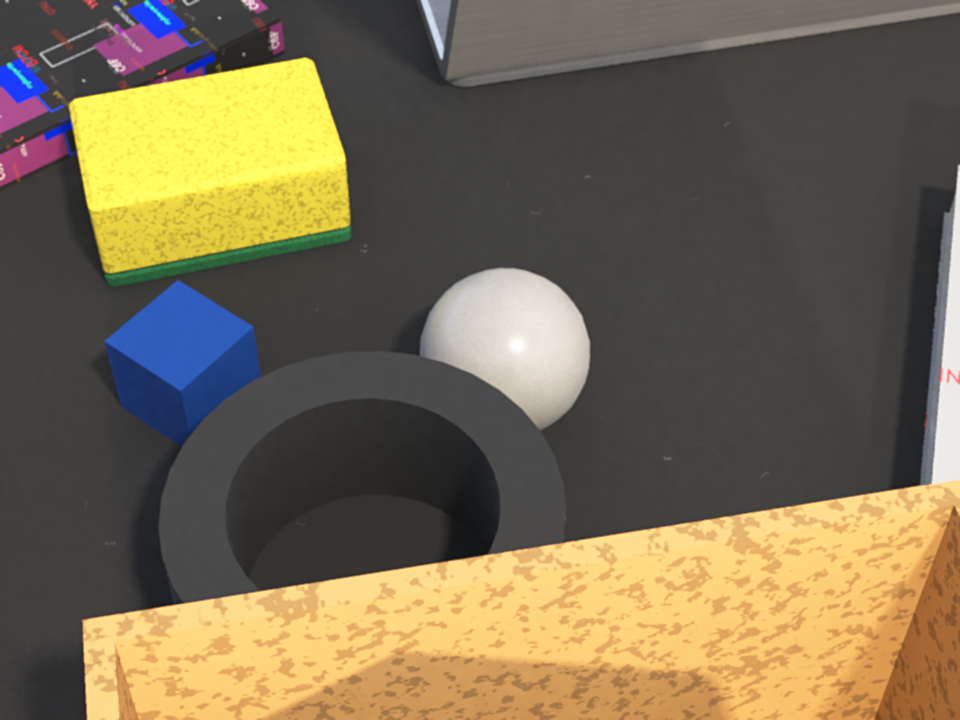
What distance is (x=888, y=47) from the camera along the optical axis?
2.198 feet

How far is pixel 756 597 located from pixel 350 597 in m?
0.10

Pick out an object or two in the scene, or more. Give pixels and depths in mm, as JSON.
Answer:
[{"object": "sponge", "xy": [211, 171], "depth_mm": 566}, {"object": "ball", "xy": [513, 339], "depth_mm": 506}]

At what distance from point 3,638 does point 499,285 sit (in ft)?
0.59

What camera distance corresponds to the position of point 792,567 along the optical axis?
1.278 feet

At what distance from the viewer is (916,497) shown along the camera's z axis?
1.258 ft

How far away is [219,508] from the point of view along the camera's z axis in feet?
1.54

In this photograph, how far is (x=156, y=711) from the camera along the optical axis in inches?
15.12

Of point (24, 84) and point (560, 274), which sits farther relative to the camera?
point (24, 84)

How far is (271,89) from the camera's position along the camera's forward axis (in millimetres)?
592

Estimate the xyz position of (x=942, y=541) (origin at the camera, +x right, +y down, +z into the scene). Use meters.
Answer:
(0.107, 0.042, 0.392)

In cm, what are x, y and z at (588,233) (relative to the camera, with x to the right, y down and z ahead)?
(3.9, -4.5, 60.4)

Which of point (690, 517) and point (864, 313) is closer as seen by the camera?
point (690, 517)

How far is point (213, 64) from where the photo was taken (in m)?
0.65

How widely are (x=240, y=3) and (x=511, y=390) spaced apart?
9.25 inches

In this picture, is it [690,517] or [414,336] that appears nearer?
[690,517]

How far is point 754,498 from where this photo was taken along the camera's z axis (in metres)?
0.53

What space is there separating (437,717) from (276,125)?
245mm
